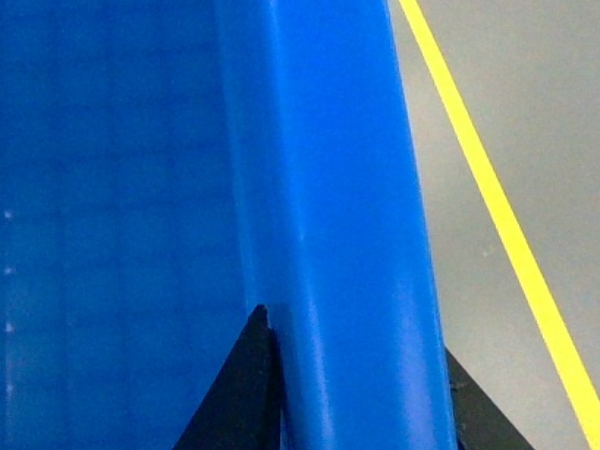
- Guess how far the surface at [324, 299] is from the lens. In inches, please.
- About 2.7 in.
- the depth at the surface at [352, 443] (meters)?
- About 0.066 m.
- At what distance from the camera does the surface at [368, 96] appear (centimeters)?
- About 7.0 cm.
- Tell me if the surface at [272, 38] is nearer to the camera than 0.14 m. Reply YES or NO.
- YES.
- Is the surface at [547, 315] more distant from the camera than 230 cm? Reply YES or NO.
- NO.
